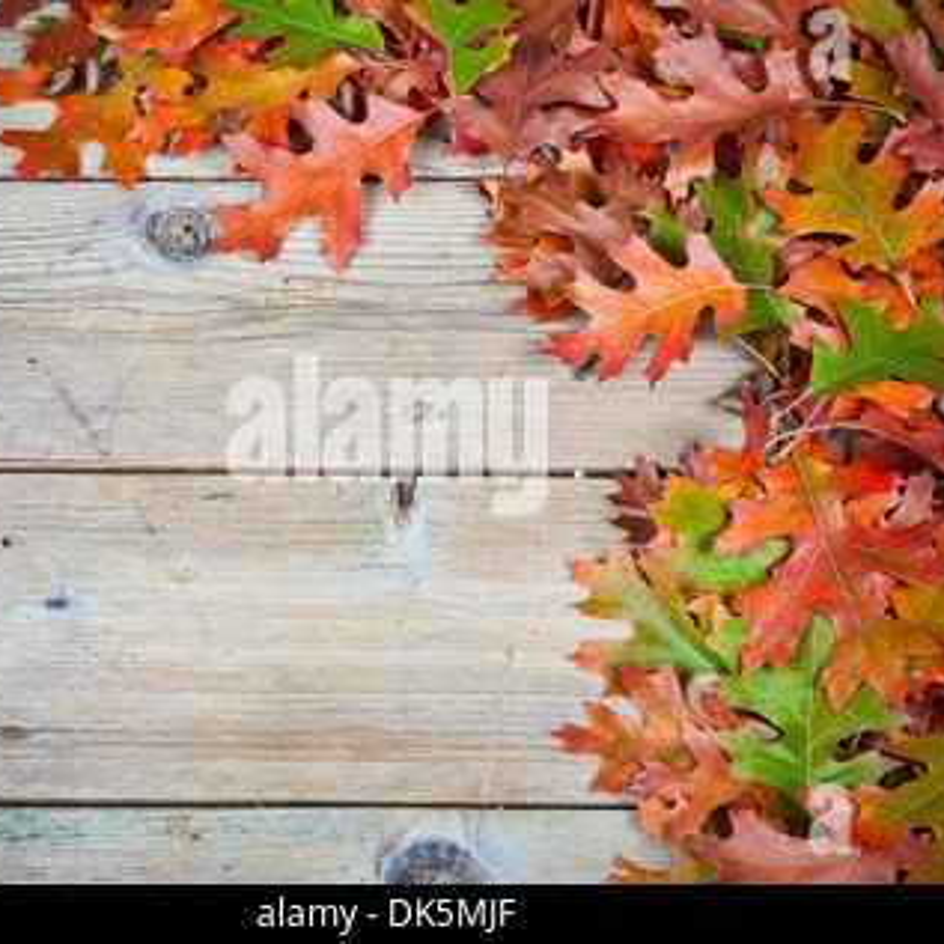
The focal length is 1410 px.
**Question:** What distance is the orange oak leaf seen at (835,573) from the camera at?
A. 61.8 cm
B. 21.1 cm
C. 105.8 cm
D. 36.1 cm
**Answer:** A

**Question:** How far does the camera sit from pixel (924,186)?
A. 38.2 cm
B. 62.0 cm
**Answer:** B

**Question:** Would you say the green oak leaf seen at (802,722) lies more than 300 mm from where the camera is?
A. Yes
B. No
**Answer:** A

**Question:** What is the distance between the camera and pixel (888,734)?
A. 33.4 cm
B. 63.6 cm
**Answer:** B

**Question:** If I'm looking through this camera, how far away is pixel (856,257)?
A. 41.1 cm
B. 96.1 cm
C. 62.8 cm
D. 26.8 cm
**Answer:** C

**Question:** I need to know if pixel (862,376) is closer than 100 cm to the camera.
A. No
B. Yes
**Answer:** B

